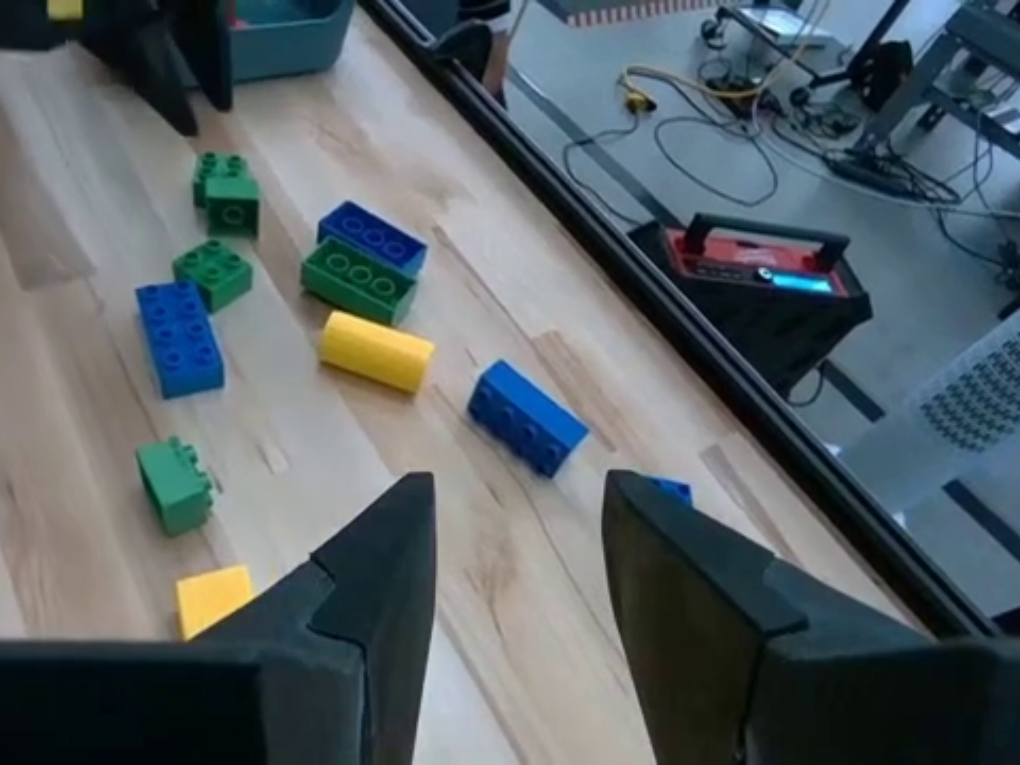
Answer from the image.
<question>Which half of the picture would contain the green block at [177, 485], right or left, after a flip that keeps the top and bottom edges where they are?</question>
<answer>Right.</answer>
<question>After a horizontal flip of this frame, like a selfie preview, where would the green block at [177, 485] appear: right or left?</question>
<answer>Right.</answer>
